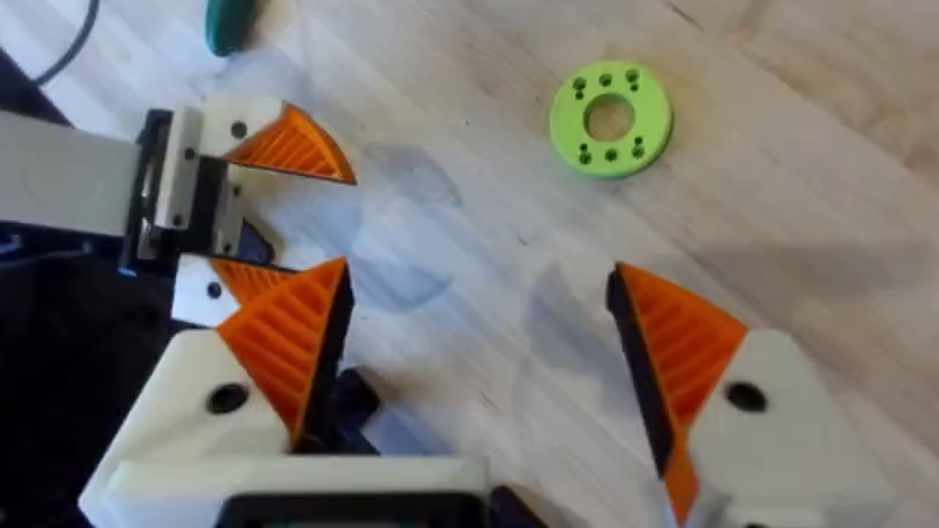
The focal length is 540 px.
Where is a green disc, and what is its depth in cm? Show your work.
Pixel: (611, 79)
Opposite edges: (550, 120), (672, 120)
Size in pixels = 672 - 550 = 122 px
Actual size ~ 8.9 cm
Depth = focal length * actual size / size in pixels = 540 * 8.9 / 122 = 39.4 cm
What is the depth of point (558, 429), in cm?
44.1
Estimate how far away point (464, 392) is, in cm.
46.7
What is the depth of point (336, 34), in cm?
49.7
